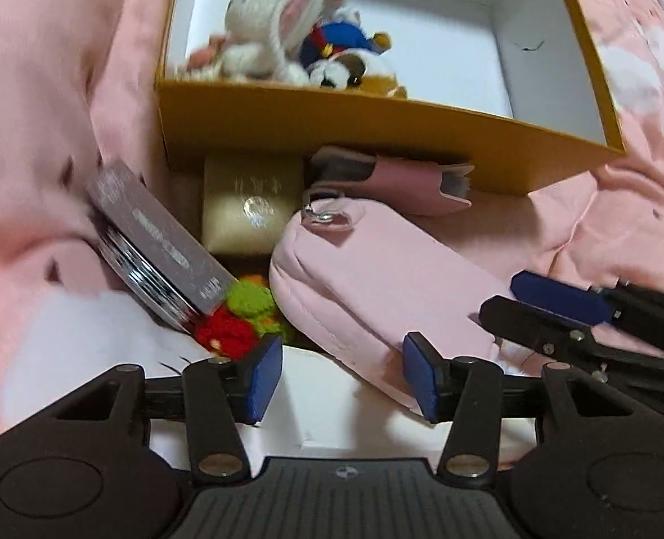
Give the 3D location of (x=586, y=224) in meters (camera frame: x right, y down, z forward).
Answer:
(0.236, -0.039, 0.341)

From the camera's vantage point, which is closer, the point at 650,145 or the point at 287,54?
the point at 287,54

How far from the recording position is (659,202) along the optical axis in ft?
1.083

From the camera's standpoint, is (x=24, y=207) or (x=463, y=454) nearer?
(x=463, y=454)

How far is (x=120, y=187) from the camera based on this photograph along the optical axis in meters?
0.181

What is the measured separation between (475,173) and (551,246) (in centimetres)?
12.1

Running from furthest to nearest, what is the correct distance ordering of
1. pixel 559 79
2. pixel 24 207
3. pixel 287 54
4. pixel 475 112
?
pixel 559 79 > pixel 287 54 > pixel 475 112 > pixel 24 207

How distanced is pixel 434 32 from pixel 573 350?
0.305 metres

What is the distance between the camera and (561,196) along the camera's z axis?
1.126 ft

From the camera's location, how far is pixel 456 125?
19.7 cm

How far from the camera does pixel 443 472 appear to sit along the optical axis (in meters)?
0.062

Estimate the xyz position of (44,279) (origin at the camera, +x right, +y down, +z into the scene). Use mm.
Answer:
(-120, 6, 147)

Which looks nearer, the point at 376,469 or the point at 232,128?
the point at 376,469

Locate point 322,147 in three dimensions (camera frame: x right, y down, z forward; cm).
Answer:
(-0.5, -6.5, 22.0)

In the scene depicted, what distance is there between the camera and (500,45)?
34.1 centimetres

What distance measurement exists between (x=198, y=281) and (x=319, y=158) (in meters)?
0.092

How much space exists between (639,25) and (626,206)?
50.4cm

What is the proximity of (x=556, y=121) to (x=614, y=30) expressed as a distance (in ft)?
0.810

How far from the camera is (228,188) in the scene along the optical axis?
21.5cm

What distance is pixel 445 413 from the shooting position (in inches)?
3.96

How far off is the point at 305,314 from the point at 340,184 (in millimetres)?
78

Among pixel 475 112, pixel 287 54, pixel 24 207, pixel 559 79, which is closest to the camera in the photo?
pixel 24 207

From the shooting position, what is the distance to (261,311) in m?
0.197
